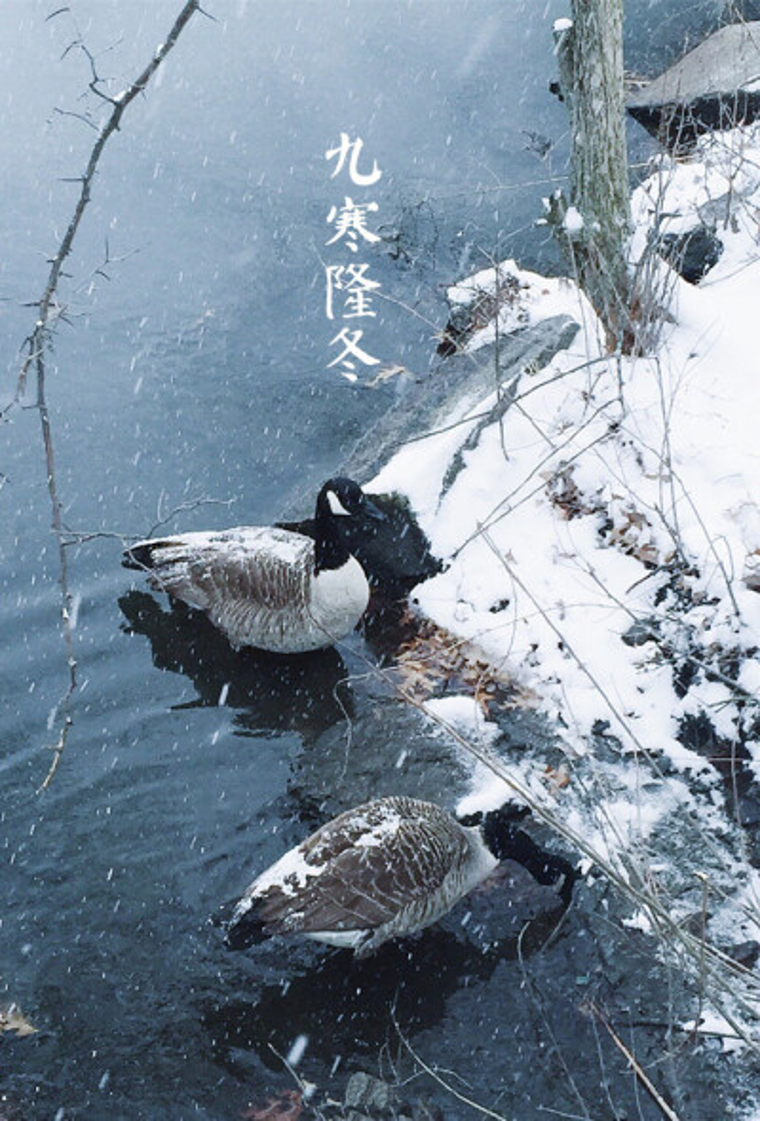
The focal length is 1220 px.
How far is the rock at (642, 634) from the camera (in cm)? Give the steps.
Endpoints: (621, 634), (657, 634)
Actual size: about 21.7 cm
Size in pixels = 657 - 621 = 36 px
Depth = focal length * actual size / size in pixels = 1220 * 21.7 / 36 = 735.4 cm
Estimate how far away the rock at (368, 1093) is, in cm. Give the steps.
Endpoints: (343, 1096), (394, 1096)
Actual size: about 21.7 cm
Size in pixels = 394 - 343 = 51 px
Depth = focal length * actual size / size in pixels = 1220 * 21.7 / 51 = 519.1 cm
